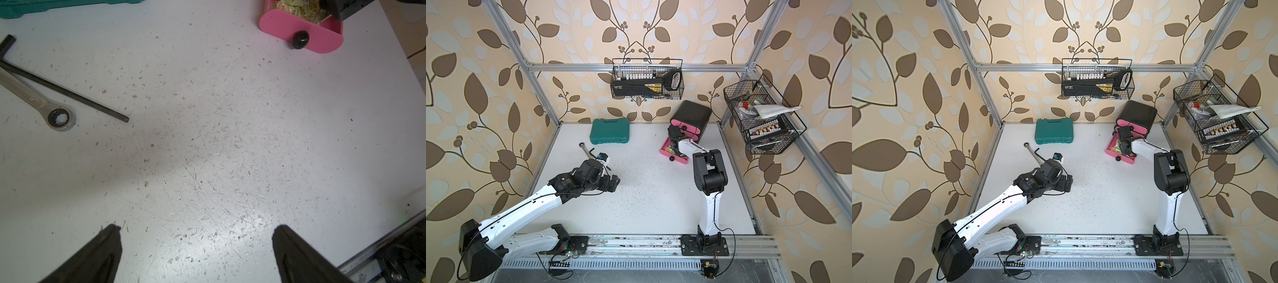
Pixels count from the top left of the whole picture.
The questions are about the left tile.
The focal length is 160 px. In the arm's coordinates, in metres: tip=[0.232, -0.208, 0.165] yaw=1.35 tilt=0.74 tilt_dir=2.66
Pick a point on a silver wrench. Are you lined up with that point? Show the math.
Silver wrench: pixel (44, 106)
Going straight down, the gripper lands at: (175, 202)
Error right in the picture: about -0.184 m
Error up in the picture: about 0.125 m
Picture right, in the arm's axes = (cos(yaw), sin(yaw)) = (cos(1.35), sin(1.35)) = (0.219, 0.976)
Picture up, in the arm's axes = (-sin(yaw), cos(yaw)) = (-0.976, 0.219)
Move = error right * picture right + error up * picture up = -0.184 * (0.219, 0.976) + 0.125 * (-0.976, 0.219) = (-0.162, -0.152) m
New position = tip + move = (0.232, -0.208) + (-0.162, -0.152) = (0.070, -0.360) m
Distance to move = sqrt((-0.162)^2 + (-0.152)^2) = 0.222 m
Lined up (within 0.02 m)? 0.222 >= 0.02, so no
